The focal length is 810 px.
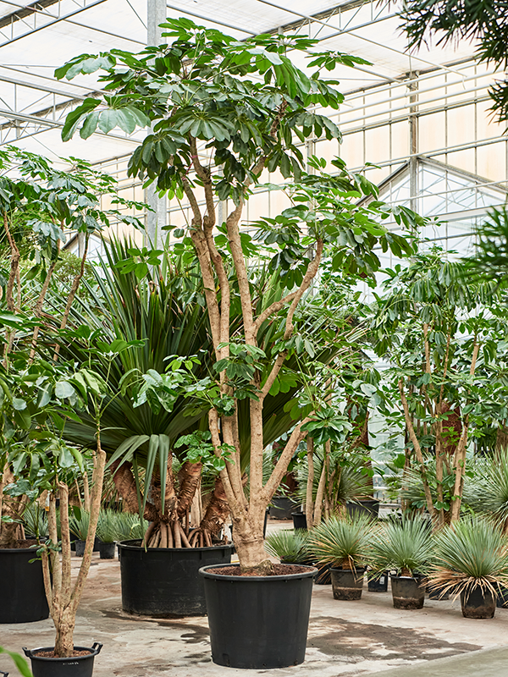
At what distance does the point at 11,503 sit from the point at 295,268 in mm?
2192

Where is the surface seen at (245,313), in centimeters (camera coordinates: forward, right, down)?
(375, -4, -12)

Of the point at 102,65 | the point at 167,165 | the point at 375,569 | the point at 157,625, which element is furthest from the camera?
the point at 375,569

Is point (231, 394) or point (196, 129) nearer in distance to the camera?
point (196, 129)

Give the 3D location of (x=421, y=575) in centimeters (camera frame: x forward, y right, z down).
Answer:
(516, 106, 151)

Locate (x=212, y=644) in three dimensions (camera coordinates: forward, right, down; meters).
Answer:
(3.75, -0.19, 1.41)

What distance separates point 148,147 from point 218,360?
0.96m

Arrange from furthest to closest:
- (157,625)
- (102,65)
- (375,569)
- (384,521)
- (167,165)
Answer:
(384,521)
(375,569)
(157,625)
(167,165)
(102,65)

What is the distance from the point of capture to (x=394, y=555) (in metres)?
5.19

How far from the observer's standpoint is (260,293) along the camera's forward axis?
14.0 feet

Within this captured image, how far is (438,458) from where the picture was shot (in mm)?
5656

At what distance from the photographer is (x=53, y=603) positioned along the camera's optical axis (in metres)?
3.21

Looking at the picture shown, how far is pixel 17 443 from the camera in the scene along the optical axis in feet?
9.98

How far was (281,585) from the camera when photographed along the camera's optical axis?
3.59 metres

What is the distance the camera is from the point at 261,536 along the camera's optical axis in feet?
12.3

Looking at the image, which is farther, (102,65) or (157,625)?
(157,625)

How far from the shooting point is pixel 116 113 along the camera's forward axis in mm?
2697

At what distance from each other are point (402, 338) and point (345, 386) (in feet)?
8.52

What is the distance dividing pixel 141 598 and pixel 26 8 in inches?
329

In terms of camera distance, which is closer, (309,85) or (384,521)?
(309,85)

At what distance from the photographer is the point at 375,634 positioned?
172 inches

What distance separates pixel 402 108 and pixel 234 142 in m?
8.75

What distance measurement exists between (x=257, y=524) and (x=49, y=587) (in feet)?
3.24
